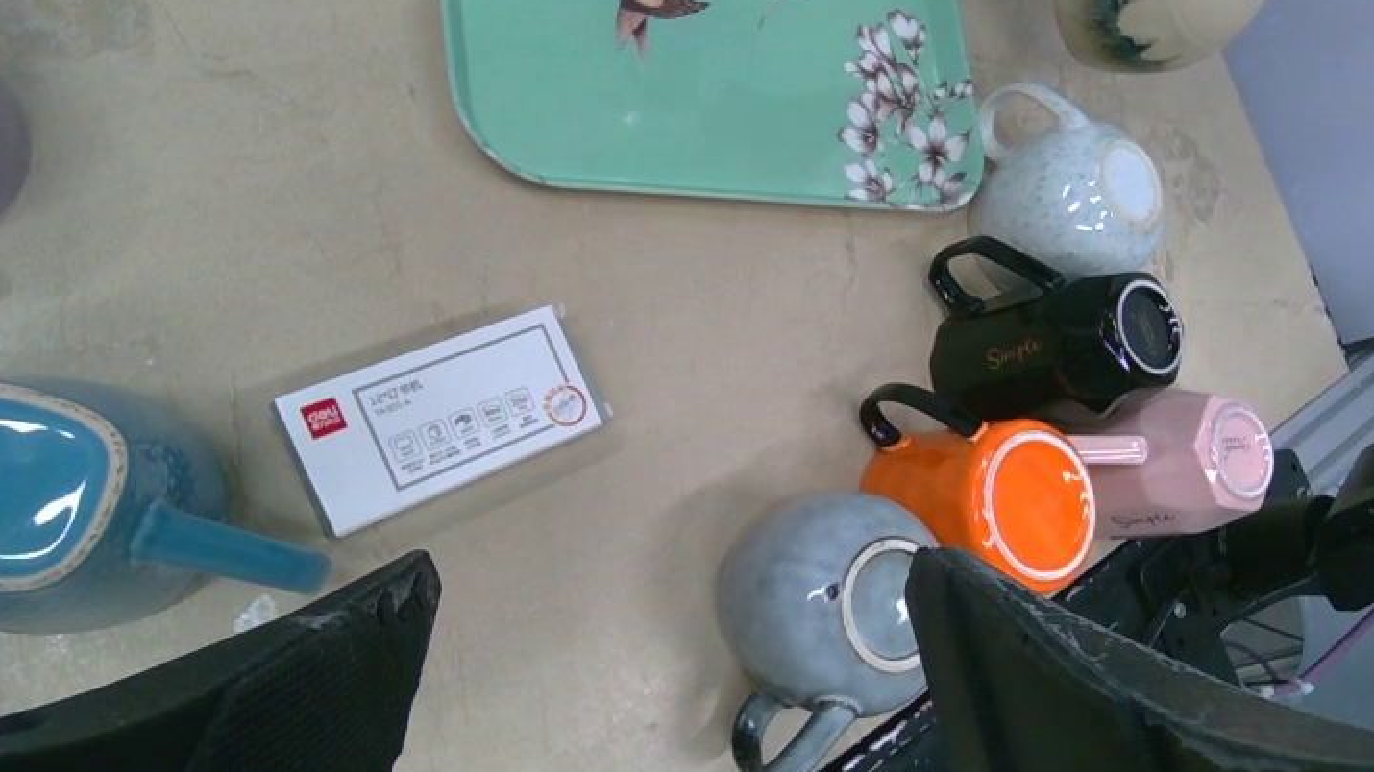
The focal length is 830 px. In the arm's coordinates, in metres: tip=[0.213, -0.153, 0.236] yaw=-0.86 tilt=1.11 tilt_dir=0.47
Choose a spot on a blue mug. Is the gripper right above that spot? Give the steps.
Blue mug: pixel (66, 494)
Going straight down, the gripper lands at: (482, 591)
Gap right in the image: about -0.121 m
Gap up in the image: about 0.020 m
Image right, in the arm's axes = (cos(yaw), sin(yaw)) = (cos(-0.86), sin(-0.86)) = (0.652, -0.758)
Image up, in the arm's axes = (-sin(yaw), cos(yaw)) = (0.758, 0.652)
Move = gap right * image right + gap up * image up = -0.121 * (0.652, -0.758) + 0.020 * (0.758, 0.652) = (-0.064, 0.105) m
Target = tip + move = (0.213, -0.153) + (-0.064, 0.105) = (0.149, -0.048) m
Distance to move = sqrt((-0.064)^2 + 0.105^2) = 0.123 m
Lined up (within 0.02 m)? 0.123 >= 0.02, so no
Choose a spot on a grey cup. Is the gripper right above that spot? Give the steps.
Grey cup: pixel (813, 573)
Going straight down, the gripper lands at: (482, 591)
Gap right in the image: about 0.115 m
Gap up in the image: about 0.008 m
Image right, in the arm's axes = (cos(yaw), sin(yaw)) = (cos(-0.86), sin(-0.86)) = (0.652, -0.758)
Image up, in the arm's axes = (-sin(yaw), cos(yaw)) = (0.758, 0.652)
Move = gap right * image right + gap up * image up = 0.115 * (0.652, -0.758) + 0.008 * (0.758, 0.652) = (0.081, -0.082) m
Target = tip + move = (0.213, -0.153) + (0.081, -0.082) = (0.294, -0.235) m
Distance to move = sqrt(0.081^2 + (-0.082)^2) = 0.115 m
Lined up (within 0.02 m)? 0.115 >= 0.02, so no
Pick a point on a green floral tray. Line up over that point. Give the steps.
Green floral tray: pixel (746, 77)
Going straight down, the gripper lands at: (482, 591)
Gap right in the image: about 0.116 m
Gap up in the image: about 0.273 m
Image right, in the arm's axes = (cos(yaw), sin(yaw)) = (cos(-0.86), sin(-0.86)) = (0.652, -0.758)
Image up, in the arm's axes = (-sin(yaw), cos(yaw)) = (0.758, 0.652)
Move = gap right * image right + gap up * image up = 0.116 * (0.652, -0.758) + 0.273 * (0.758, 0.652) = (0.283, 0.090) m
Target = tip + move = (0.213, -0.153) + (0.283, 0.090) = (0.496, -0.063) m
Distance to move = sqrt(0.283^2 + 0.090^2) = 0.297 m
Lined up already (within 0.02 m)? 0.297 >= 0.02, so no
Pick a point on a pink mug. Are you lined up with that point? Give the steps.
Pink mug: pixel (1180, 490)
Going straight down, the gripper lands at: (482, 591)
Gap right in the image: about 0.319 m
Gap up in the image: about 0.051 m
Image right, in the arm's axes = (cos(yaw), sin(yaw)) = (cos(-0.86), sin(-0.86)) = (0.652, -0.758)
Image up, in the arm's axes = (-sin(yaw), cos(yaw)) = (0.758, 0.652)
Move = gap right * image right + gap up * image up = 0.319 * (0.652, -0.758) + 0.051 * (0.758, 0.652) = (0.247, -0.209) m
Target = tip + move = (0.213, -0.153) + (0.247, -0.209) = (0.460, -0.362) m
Distance to move = sqrt(0.247^2 + (-0.209)^2) = 0.324 m
Lined up (within 0.02 m)? 0.324 >= 0.02, so no
